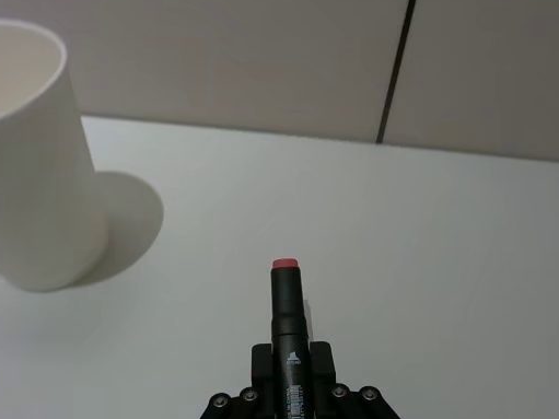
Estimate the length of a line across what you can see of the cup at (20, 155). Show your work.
True size ~ 13.4 cm
Edges: (20, 22), (20, 287)
Apparent size = 287 - 22 = 265 px
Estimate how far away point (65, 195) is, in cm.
19.4
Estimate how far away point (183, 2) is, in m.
0.26
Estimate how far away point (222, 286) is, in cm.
24.8
